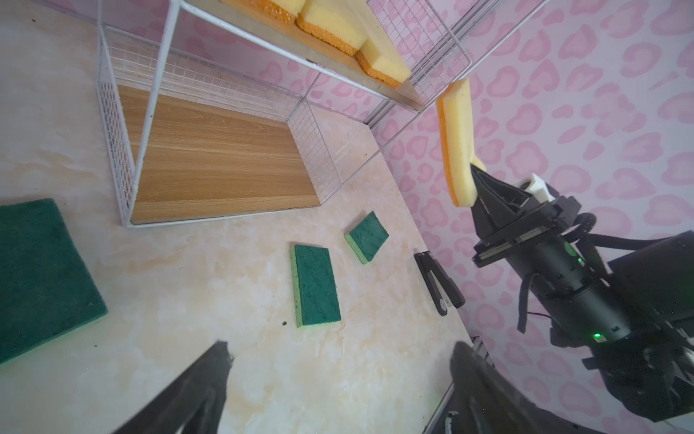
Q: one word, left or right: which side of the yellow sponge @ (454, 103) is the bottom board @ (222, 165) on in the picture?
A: Left
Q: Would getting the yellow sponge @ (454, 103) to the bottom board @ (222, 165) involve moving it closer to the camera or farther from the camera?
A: Farther
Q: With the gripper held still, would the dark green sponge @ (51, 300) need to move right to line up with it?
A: Yes
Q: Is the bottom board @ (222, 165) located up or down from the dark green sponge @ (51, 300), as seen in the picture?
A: Up
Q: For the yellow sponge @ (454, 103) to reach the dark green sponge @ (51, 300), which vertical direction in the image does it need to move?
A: Down
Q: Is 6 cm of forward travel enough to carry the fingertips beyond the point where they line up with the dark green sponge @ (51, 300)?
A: No
